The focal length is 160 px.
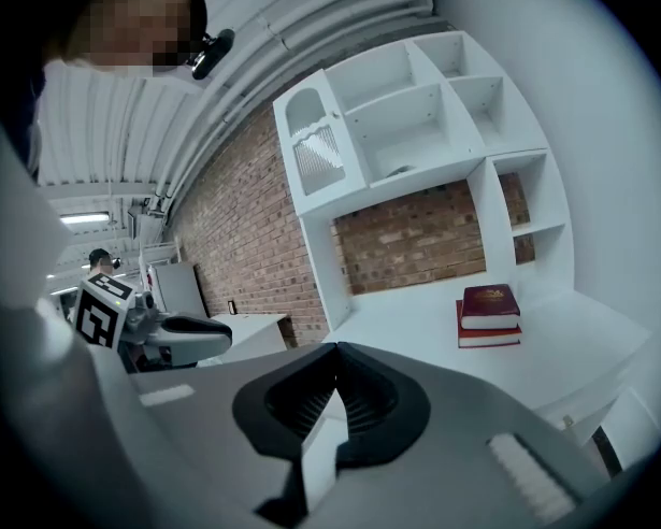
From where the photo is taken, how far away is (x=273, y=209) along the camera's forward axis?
110.0 centimetres

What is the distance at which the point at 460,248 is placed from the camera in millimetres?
639

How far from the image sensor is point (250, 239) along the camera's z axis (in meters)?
1.262

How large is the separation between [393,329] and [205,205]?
2191 mm

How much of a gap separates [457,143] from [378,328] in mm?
789

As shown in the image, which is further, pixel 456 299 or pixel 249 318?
pixel 249 318

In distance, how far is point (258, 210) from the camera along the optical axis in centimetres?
117.1

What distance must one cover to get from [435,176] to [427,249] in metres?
0.352

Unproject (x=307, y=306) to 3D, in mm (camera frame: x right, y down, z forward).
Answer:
(-157, 294, 1101)

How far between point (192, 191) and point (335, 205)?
236.4 centimetres

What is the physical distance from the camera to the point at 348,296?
881 mm

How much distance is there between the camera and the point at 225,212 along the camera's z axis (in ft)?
4.584

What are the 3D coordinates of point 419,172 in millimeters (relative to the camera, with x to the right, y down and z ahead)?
(279, -291, 429)

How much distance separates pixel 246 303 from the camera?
144.7cm

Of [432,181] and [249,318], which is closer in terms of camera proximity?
[432,181]

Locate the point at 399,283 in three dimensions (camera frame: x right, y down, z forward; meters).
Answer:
(0.359, 0.099, 0.803)

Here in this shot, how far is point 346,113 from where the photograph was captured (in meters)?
0.478

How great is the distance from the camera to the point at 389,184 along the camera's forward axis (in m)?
0.500

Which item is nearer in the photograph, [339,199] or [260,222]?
[339,199]

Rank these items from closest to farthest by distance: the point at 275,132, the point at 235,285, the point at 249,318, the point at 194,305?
1. the point at 275,132
2. the point at 249,318
3. the point at 235,285
4. the point at 194,305

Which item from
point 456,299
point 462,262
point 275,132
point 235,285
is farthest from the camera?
point 235,285

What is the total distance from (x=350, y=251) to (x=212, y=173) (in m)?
1.810

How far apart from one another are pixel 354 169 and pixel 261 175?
933 millimetres
